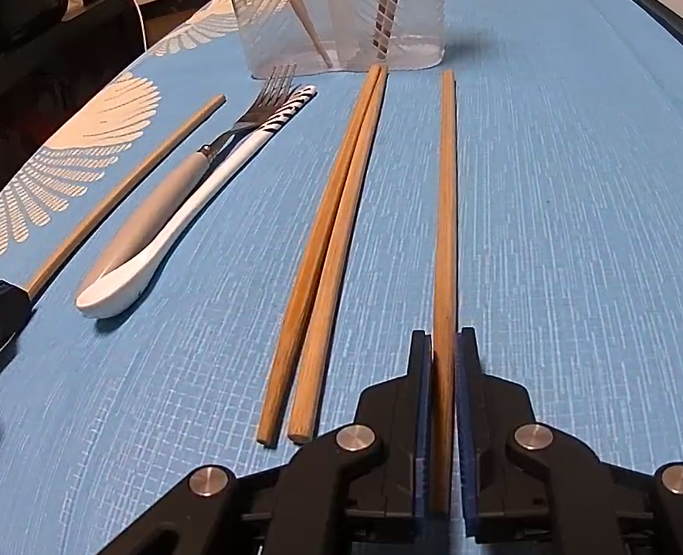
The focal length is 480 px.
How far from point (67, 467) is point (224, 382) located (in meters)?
0.064

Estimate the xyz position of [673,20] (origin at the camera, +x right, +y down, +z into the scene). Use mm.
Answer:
(279, -223, 291)

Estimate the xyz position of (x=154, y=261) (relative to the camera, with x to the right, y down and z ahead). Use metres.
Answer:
(-0.076, -0.005, 0.181)

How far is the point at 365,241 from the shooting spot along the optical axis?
6.75 inches

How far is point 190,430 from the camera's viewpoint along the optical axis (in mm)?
131

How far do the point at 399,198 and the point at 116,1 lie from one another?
0.833 m

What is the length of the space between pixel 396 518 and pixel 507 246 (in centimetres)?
11.2

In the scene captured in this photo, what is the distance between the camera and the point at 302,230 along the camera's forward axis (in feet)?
0.601

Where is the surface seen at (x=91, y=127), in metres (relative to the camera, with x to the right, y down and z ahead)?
(-0.201, -0.108, 0.321)

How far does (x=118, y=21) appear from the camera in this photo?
2.400ft

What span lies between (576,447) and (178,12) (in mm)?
930

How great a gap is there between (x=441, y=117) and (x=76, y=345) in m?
0.199

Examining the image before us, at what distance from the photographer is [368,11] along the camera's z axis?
0.874ft

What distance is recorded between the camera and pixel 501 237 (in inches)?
6.25

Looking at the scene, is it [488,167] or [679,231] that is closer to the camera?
[679,231]

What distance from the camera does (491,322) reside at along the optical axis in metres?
0.136

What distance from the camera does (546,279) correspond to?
0.142 metres

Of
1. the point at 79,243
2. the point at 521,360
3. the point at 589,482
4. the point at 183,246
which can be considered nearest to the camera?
the point at 589,482

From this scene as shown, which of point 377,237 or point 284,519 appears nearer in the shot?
point 284,519

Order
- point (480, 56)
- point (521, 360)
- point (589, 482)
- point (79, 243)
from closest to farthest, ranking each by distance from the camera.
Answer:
point (589, 482), point (521, 360), point (79, 243), point (480, 56)

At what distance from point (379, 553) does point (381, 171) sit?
6.03 inches

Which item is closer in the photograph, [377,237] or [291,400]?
[291,400]

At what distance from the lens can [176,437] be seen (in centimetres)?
12.9
